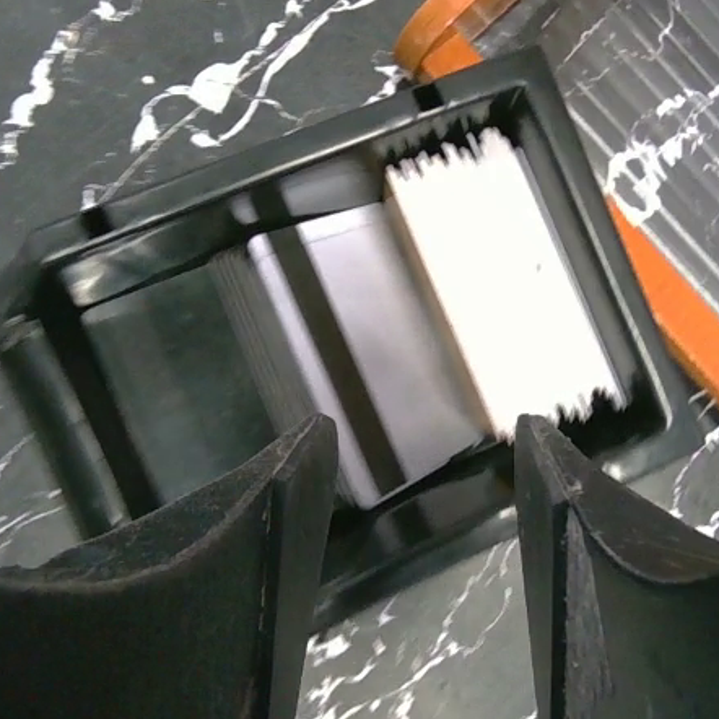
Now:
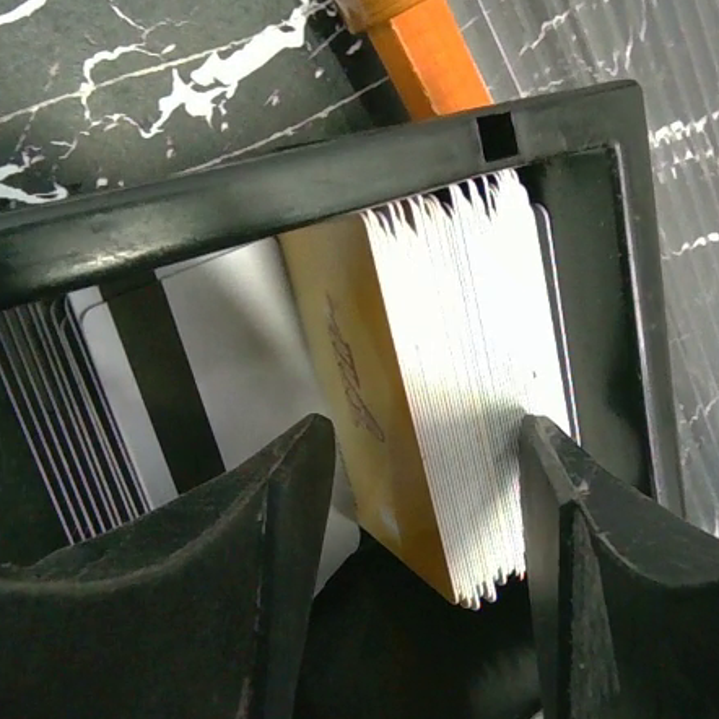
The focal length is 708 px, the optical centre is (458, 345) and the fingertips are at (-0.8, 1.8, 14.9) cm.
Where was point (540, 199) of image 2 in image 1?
[521, 145]
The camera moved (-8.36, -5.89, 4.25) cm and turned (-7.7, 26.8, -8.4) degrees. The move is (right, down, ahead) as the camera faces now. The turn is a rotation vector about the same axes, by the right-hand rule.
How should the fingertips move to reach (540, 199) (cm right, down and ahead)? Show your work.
In image 1: (521, 145)
Lens distortion: small
With the camera's turn undone = (521, 145) rotated by (7.7, -26.8, 8.4) degrees = (213, 6)
Parallax in x = 213 - 540 = -327 px
Pixels from centre = 213 - 458 = -245 px
Depth = (focal length * move right - pixels from centre * move ahead) / parallax = (708 * (-8.36) - (-245) * 4.25) / (-327) = (-5918.88 - (-1041.25)) / (-327) = -4877.63 / (-327) = 14.9 cm
Right of the camera = (x - centre x) * depth / focal length = (540 - 458) * 14.9 / 708 = 1.7 cm
Down from the camera = (y - centre y) * depth / focal length = (199 - 345) * 14.9 / 708 = -3.1 cm
From the fingertips = (right, down, depth) - fingertips = (1.7, -3.1, 14.9) - (-0.8, 1.8, 14.9) = (2.5, -4.9, 0.0) cm
Between the fingers? no
